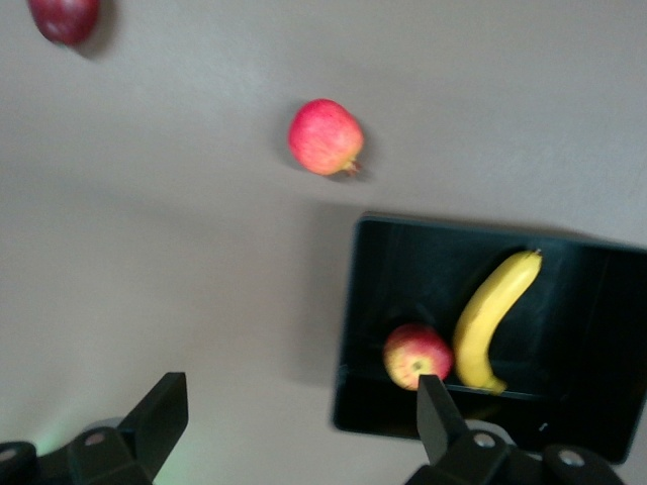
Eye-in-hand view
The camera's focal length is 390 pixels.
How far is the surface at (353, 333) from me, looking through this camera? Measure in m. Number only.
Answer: 0.506
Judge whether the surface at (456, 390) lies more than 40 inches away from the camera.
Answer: no
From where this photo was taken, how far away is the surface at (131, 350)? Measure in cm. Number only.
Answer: 53.3
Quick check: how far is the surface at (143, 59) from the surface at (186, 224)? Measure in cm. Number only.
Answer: 19.5
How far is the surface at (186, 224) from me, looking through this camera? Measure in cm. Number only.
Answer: 48.6
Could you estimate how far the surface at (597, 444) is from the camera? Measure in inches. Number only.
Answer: 17.1
